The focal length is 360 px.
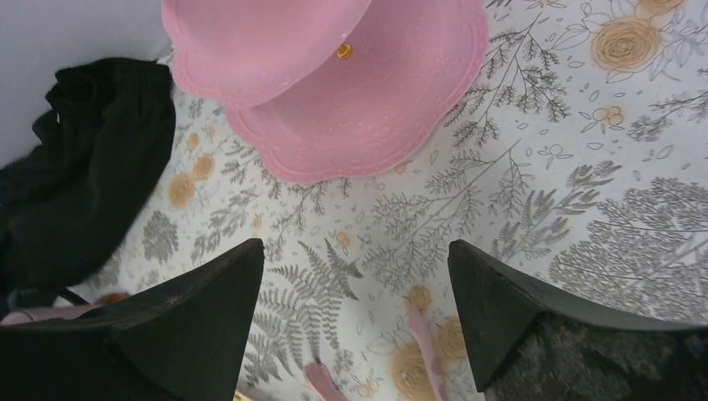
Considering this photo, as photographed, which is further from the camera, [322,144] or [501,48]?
[322,144]

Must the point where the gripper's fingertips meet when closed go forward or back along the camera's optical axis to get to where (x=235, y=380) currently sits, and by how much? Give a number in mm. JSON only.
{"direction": "back", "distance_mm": 33}

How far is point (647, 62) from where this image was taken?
24.3cm

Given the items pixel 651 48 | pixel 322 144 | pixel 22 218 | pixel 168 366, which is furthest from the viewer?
pixel 22 218

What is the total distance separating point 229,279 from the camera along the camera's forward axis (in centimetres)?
11.1

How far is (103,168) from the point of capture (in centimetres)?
39.2

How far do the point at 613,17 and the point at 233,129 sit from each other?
328 mm

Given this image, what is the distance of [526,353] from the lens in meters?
0.081

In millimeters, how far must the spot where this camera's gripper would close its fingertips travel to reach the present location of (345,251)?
165

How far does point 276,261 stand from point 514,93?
0.817 feet

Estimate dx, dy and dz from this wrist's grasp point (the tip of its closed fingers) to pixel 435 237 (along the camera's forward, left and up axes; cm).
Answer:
(13.4, -6.2, -0.8)

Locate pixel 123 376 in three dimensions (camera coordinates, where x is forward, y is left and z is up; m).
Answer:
(0.062, 0.041, -0.030)

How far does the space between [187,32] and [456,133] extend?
0.225 m

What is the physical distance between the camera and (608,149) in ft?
0.802

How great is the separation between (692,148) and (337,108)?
0.851 ft

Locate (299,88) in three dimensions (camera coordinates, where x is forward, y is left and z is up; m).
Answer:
(0.353, 0.057, 0.114)

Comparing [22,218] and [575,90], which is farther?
[22,218]

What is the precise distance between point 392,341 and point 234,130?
0.246 meters

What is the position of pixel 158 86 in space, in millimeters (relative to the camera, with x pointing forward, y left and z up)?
(415, 231, 137)

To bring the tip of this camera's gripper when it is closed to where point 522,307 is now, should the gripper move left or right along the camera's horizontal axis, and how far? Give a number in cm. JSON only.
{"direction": "right", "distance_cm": 3.9}

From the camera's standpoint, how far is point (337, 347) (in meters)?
0.303

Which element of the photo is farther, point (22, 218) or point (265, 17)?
point (22, 218)

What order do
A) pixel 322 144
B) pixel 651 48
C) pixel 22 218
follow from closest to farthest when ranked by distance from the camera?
pixel 651 48 < pixel 322 144 < pixel 22 218

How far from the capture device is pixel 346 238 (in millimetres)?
314

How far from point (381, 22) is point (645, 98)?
0.704 ft

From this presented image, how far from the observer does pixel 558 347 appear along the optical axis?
68 millimetres

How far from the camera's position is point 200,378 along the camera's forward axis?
0.300ft
